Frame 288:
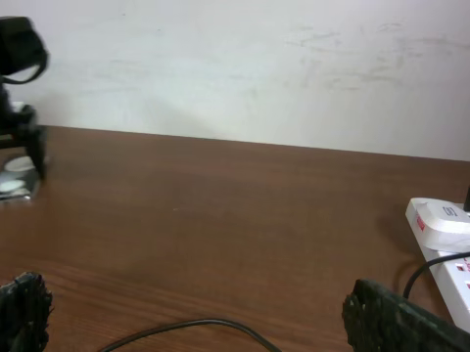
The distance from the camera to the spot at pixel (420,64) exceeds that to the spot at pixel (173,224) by 134 mm.
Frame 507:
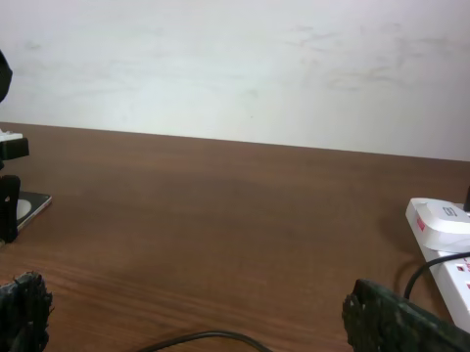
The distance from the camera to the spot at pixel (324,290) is 319 mm.
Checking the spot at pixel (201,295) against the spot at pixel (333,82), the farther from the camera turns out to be the spot at pixel (333,82).
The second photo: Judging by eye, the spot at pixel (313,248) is 370 mm from the camera.
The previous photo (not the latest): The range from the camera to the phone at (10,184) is 439 mm.
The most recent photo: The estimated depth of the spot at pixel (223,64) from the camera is 573 mm.
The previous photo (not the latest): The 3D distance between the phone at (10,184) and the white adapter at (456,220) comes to 559 mm.
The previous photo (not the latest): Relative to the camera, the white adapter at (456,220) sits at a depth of 330 mm.
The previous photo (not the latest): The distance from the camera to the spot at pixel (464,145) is 581 mm.
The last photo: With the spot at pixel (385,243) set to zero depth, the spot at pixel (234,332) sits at -113 mm.
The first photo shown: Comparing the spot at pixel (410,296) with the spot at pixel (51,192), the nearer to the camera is the spot at pixel (410,296).
